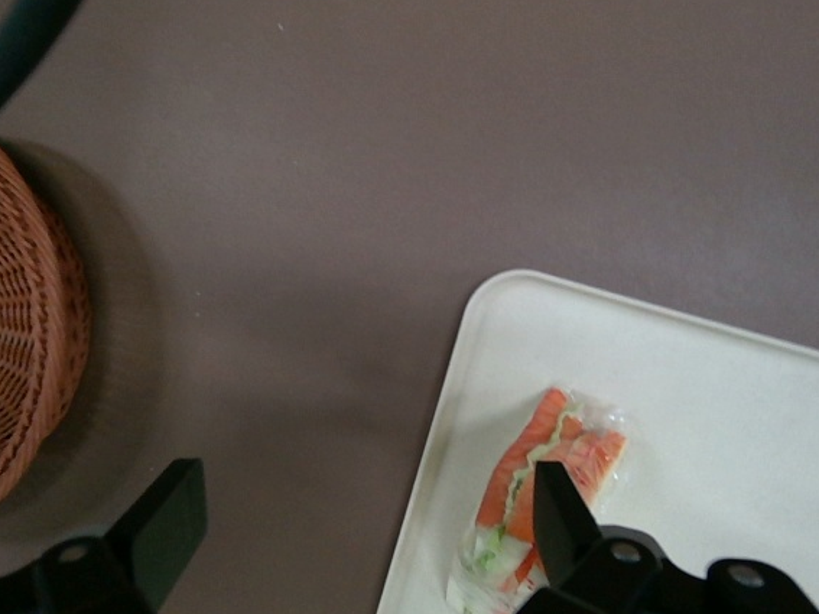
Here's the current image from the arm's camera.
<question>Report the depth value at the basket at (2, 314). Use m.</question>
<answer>0.386 m</answer>
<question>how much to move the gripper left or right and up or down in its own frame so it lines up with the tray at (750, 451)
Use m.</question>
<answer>0.195 m right, then 0.059 m down</answer>
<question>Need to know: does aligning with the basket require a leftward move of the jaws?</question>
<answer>yes</answer>
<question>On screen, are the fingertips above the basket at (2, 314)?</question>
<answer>no</answer>
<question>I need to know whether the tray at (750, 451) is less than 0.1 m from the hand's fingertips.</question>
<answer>no</answer>
